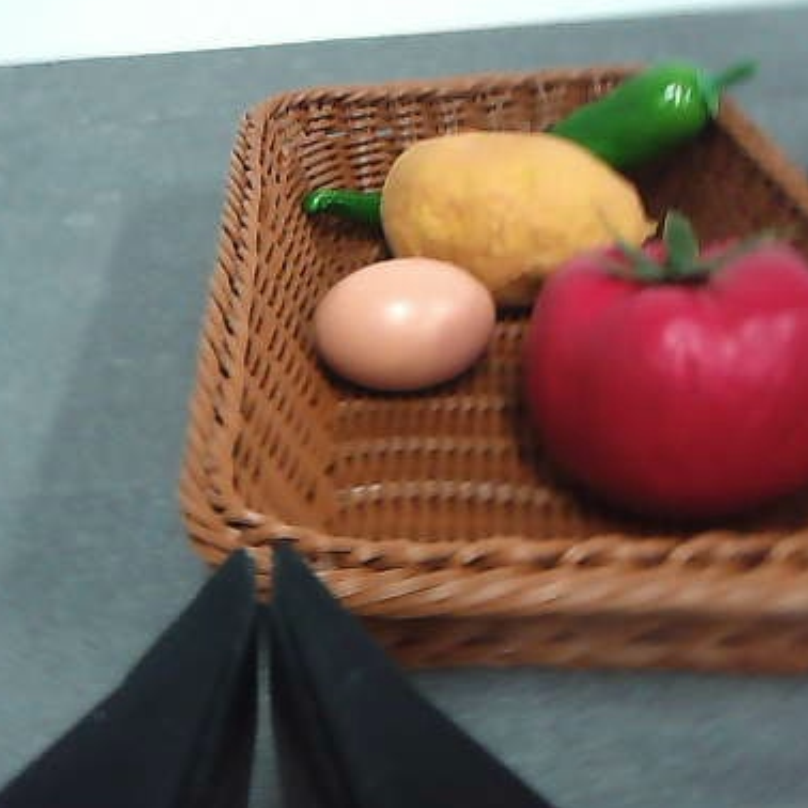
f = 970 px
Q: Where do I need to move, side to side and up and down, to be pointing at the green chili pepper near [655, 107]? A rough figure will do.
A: Aiming the tool tip at the green chili pepper near [655, 107] without moving forward requires 6 inches right and 1 inch up.
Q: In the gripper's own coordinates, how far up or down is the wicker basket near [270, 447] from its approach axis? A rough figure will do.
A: The TCP, moving up or down in the end effector's frame to center on the wicker basket near [270, 447], needs to go 2 inches down.
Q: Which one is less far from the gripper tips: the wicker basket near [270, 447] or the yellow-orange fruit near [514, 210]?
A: Of the two candidates, the wicker basket near [270, 447] and the yellow-orange fruit near [514, 210], the one nearest the TCP is the wicker basket.
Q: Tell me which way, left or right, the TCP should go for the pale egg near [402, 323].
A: With the gripper as reference, the pale egg near [402, 323] sits to the right.
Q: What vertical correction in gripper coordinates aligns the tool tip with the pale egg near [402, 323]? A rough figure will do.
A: In the gripper frame, the vertical correction needed to align with the pale egg near [402, 323] is 1 inch down.
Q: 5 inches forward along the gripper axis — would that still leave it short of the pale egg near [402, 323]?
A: yes
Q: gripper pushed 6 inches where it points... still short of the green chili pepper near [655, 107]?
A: yes
